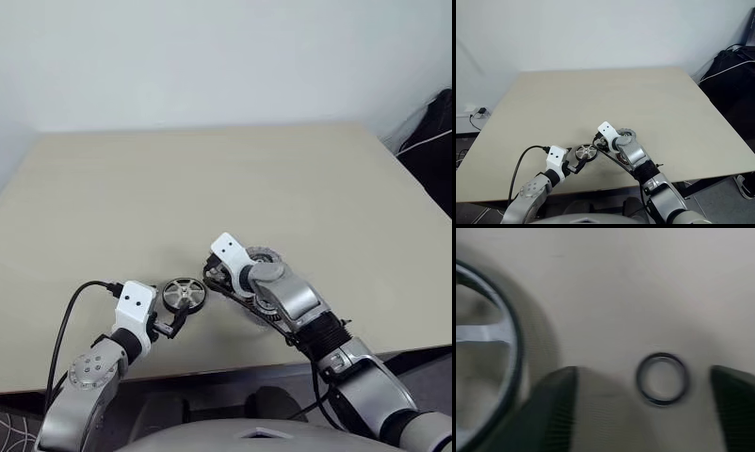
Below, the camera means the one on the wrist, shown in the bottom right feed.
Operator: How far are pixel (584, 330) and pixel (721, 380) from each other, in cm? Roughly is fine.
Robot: 5 centimeters.
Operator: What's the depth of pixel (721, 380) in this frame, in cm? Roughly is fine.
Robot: 9 centimeters.
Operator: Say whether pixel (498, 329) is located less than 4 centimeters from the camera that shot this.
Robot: No.
